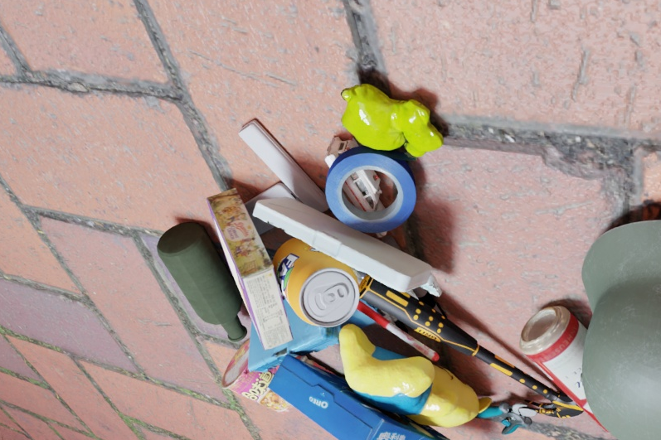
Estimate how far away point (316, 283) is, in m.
0.846
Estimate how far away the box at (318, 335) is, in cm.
106.8
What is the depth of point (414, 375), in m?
0.938
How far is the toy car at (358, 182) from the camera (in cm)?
80.3
